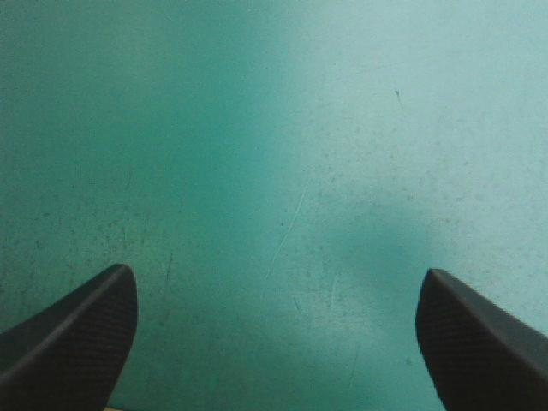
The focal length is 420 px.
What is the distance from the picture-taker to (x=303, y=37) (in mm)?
307

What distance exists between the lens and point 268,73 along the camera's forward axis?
31.2 cm

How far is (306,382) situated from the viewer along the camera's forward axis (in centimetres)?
28.6

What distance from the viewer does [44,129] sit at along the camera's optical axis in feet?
1.183

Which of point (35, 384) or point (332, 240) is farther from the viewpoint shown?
point (332, 240)

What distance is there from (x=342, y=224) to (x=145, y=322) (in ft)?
0.545

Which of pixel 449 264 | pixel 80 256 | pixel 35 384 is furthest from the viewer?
pixel 80 256

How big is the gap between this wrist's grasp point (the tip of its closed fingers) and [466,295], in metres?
0.050

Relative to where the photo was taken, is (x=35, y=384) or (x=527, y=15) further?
(x=527, y=15)

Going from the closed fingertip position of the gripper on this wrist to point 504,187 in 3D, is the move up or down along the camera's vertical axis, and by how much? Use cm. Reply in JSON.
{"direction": "up", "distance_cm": 3.1}

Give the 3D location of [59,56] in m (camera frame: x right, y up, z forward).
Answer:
(-0.182, 0.110, 0.363)

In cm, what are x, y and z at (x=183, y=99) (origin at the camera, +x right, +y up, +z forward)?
(-6.9, 6.7, 32.9)

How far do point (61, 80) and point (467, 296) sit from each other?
362 millimetres

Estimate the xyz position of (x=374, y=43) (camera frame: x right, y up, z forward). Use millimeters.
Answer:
(70, 98, 293)

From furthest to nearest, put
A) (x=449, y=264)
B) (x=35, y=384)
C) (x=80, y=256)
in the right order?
(x=80, y=256) → (x=449, y=264) → (x=35, y=384)

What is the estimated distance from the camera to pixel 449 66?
27.9 cm

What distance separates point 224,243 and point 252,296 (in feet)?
0.140

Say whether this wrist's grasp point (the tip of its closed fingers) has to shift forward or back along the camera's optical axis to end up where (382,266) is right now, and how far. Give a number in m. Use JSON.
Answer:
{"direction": "forward", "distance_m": 0.157}

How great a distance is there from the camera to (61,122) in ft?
1.171

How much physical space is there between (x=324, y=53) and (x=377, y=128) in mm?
66

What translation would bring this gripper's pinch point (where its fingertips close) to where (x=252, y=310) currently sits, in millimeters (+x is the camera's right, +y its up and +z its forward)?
(-16, -56, 178)

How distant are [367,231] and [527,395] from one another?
0.692 ft

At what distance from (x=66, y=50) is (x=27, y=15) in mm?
56

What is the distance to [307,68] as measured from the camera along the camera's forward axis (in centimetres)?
30.4

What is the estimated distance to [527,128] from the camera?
0.866 ft

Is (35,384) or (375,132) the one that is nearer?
(35,384)

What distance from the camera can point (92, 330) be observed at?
9.5 cm
